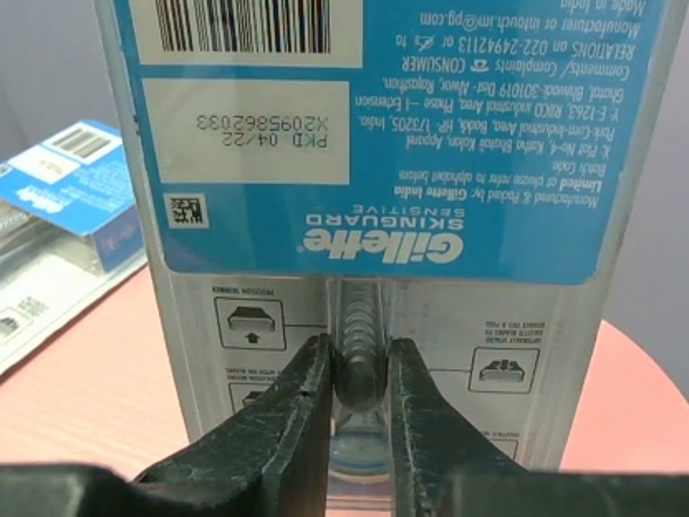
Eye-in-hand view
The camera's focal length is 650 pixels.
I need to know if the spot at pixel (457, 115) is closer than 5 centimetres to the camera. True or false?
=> false
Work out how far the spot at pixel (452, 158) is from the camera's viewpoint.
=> 10.5 centimetres
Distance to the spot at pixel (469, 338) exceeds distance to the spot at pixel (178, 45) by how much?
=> 5.1 centimetres
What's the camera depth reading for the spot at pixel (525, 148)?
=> 10.5 centimetres
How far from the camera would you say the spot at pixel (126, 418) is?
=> 24.0 centimetres
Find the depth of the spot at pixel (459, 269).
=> 12.1 centimetres
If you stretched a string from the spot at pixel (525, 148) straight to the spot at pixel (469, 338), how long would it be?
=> 5.5 centimetres
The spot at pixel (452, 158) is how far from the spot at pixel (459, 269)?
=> 2.4 centimetres
